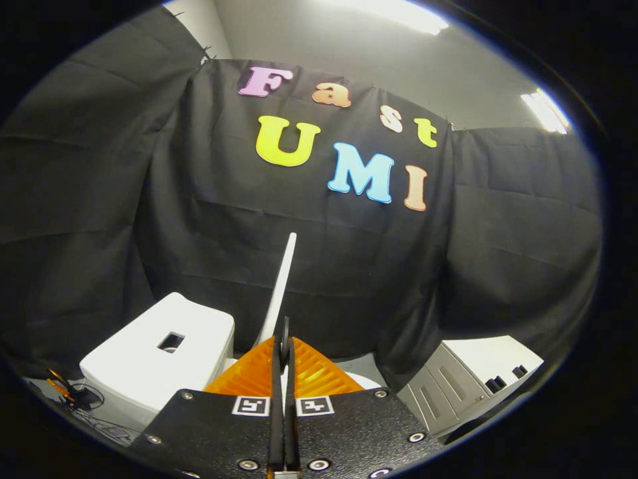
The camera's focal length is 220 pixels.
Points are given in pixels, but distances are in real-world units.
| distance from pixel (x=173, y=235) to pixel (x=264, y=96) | 41.9 inches. |
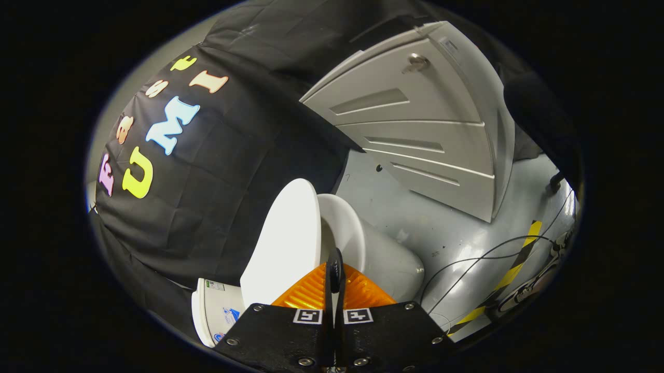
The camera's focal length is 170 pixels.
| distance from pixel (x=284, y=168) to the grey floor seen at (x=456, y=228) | 36.7 inches. |
